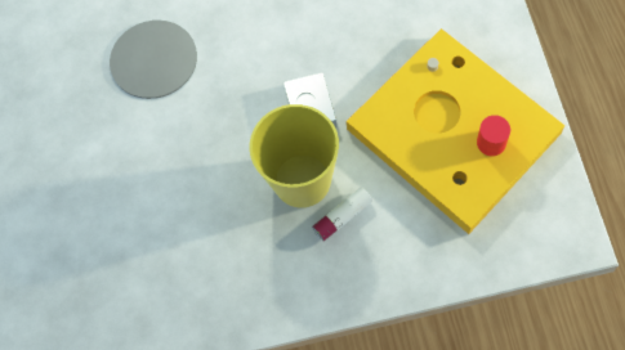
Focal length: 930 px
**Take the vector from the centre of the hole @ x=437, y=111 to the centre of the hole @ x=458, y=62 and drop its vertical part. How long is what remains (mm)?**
68

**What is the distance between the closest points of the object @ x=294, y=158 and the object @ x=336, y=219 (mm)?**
18

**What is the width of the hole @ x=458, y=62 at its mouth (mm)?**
16

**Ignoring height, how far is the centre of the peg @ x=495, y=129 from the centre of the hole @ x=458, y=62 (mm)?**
106

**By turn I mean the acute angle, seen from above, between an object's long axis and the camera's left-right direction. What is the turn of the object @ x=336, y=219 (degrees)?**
39

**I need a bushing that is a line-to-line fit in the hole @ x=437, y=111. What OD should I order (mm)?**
53

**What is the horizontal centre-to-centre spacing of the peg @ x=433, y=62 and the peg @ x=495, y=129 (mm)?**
114

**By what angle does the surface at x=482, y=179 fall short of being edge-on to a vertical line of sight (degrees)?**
90

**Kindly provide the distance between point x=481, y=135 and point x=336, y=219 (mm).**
180

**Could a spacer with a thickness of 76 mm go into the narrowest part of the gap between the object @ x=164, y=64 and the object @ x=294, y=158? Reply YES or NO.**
YES

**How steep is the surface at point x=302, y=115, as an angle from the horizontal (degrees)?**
82

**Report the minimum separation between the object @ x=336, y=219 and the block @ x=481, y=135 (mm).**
43

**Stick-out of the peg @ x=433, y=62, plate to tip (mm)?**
10

